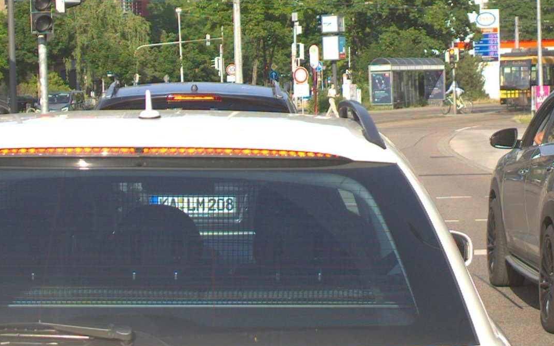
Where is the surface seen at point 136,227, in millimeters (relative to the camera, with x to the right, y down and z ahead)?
(-276, 108, 3516)

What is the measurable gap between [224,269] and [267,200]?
21 centimetres

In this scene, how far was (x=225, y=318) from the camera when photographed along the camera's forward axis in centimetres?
349

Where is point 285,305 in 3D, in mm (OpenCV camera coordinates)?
(15, 251, 3399)

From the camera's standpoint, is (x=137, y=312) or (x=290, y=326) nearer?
(x=137, y=312)

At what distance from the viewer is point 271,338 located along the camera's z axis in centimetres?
336

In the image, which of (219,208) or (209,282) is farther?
(219,208)

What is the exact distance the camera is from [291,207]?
3.66 meters

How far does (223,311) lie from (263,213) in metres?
0.24

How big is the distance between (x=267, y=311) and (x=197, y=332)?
0.17 meters

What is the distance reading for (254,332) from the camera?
3.39 meters

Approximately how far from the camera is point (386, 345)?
3.38 meters

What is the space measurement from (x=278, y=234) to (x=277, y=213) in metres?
0.06

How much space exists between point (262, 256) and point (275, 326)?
262mm

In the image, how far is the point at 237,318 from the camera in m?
3.55

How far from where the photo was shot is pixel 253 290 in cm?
349

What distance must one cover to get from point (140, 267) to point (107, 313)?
0.17 metres

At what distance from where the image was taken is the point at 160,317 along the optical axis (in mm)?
3324

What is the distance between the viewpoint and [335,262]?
3.58 m

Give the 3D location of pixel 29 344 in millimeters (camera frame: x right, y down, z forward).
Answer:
(-460, 316, 3322)
